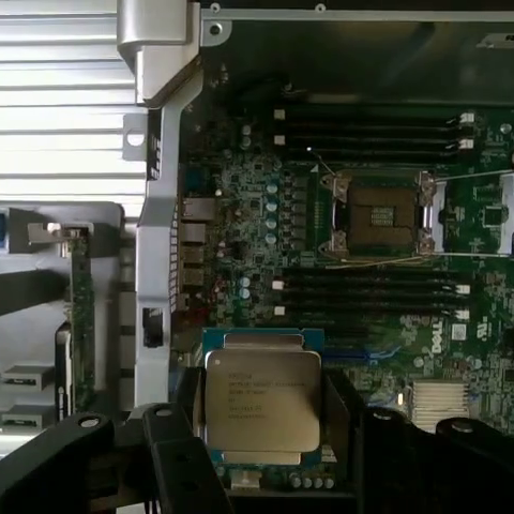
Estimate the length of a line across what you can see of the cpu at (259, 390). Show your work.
True size ~ 4.2 cm
Edges: (258, 464), (260, 331)
Size in pixels = sqrt((260 - 258)**2 + (464 - 331)**2) = 133 px
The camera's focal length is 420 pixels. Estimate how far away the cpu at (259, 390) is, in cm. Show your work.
Depth = focal length * true size / size in pixels = 420 * 4.2 / 133 = 13.3 cm
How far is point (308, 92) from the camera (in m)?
0.333
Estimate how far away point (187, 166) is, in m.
0.348
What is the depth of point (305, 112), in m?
0.345
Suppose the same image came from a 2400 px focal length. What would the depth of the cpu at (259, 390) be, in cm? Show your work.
Depth = focal length * true size / size in pixels = 2400 * 4.2 / 133 = 75.8 cm
